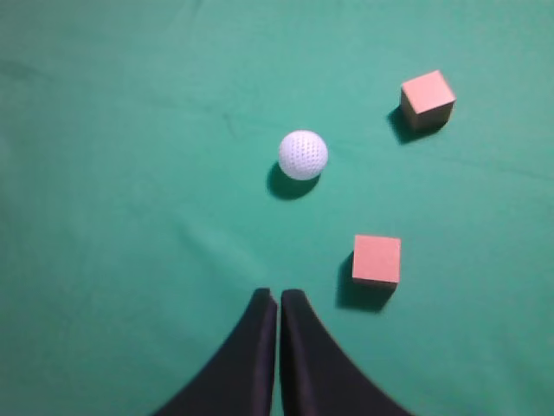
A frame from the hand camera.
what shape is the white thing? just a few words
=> round, like a sphere
does the camera sit more than 200 mm from the ball at (x=303, y=156)
Answer in JSON.
=> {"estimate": true}
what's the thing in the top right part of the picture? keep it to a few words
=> a pinkish-red block
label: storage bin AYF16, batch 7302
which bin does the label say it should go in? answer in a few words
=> bin AYF16
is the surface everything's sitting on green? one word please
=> yes
